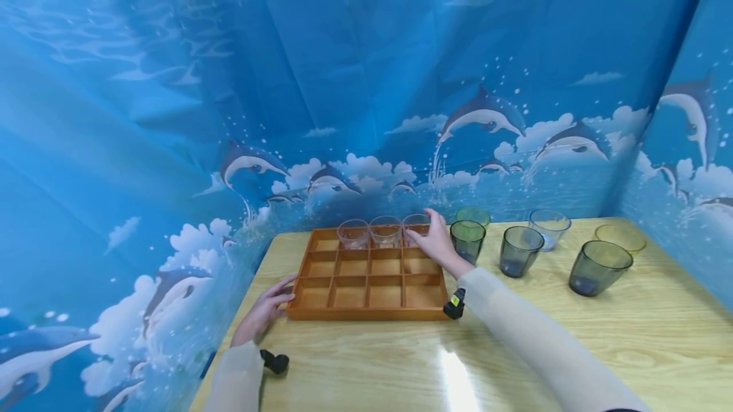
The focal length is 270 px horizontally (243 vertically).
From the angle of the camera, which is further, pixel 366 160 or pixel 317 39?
pixel 366 160

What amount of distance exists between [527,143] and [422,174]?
0.832ft

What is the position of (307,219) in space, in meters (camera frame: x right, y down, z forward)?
(-0.177, 0.043, 0.806)

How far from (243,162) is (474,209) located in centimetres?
60.4

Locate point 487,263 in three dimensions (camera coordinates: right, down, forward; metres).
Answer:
(0.293, 0.154, 0.660)

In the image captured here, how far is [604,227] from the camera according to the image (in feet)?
2.013

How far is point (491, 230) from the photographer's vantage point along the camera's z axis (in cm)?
75.5

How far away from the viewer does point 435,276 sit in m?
0.618

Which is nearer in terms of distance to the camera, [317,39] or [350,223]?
[317,39]

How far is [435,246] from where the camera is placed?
0.521 metres

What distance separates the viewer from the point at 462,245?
0.611m

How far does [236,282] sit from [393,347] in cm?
40.2

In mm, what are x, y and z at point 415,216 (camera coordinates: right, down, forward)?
(134, 32, 754)

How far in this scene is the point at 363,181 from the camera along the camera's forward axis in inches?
27.58

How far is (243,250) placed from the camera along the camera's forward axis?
73.9cm

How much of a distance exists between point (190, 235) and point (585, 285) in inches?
31.55

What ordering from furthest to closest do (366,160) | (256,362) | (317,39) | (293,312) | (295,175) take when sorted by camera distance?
(295,175) → (366,160) → (293,312) → (317,39) → (256,362)

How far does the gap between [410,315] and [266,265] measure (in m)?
0.424

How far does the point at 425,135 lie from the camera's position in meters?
0.618

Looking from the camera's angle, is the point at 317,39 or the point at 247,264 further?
the point at 247,264

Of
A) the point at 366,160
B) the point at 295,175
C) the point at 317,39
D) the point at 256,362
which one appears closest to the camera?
the point at 256,362

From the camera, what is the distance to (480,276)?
1.464 ft

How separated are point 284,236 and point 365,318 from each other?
1.269 ft
